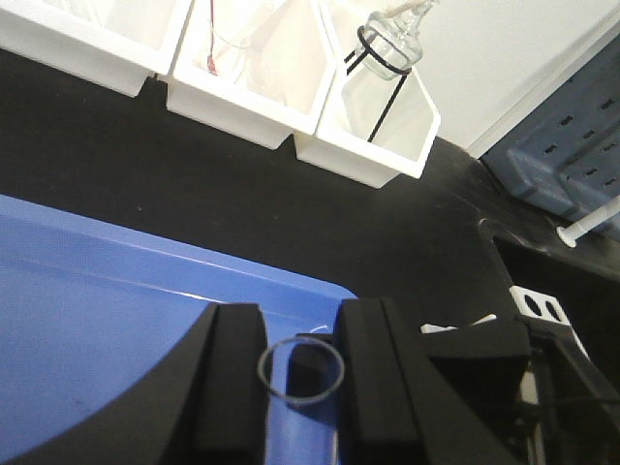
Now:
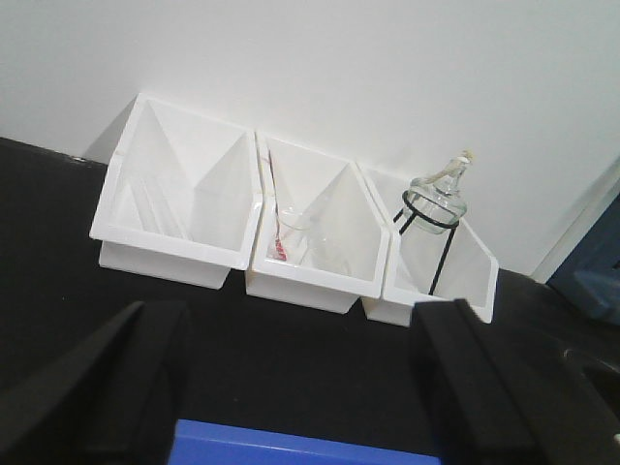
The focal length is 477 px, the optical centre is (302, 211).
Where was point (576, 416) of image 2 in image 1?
on the gripper
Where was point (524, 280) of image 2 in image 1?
[459, 152]
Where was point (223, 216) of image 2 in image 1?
[146, 14]
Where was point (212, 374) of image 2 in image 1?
[115, 180]
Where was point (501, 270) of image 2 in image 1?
[438, 138]
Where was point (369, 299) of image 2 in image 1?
[302, 136]
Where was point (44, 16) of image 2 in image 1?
out of view
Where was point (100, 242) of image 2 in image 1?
out of view
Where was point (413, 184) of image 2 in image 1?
[371, 18]
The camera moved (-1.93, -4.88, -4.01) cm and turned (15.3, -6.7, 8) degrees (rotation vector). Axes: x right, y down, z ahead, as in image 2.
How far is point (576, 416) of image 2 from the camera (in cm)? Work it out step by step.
In image 1: it moves with the camera, so can't triangulate
Estimated depth ≈ 7.4 cm
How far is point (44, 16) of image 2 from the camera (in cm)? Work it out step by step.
In image 1: out of view, so can't triangulate
Estimated depth ≈ 54.5 cm
